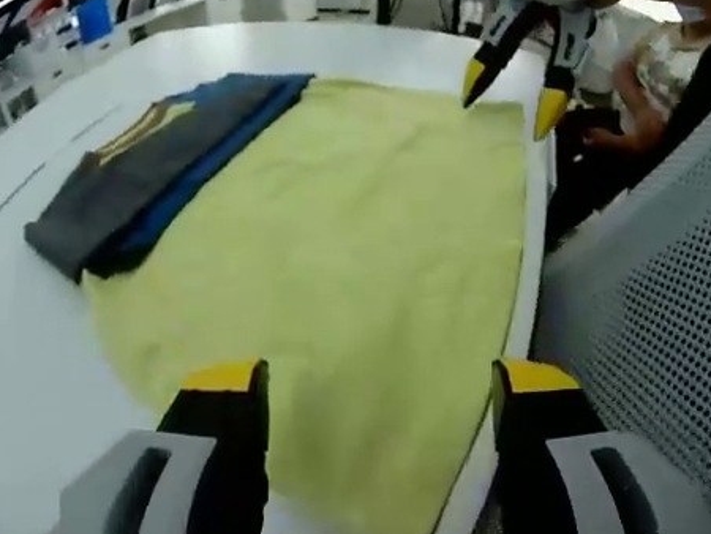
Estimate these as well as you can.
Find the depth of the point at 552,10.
19.5 cm.
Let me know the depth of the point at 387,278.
18.0 cm.
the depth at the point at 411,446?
12.6 cm.
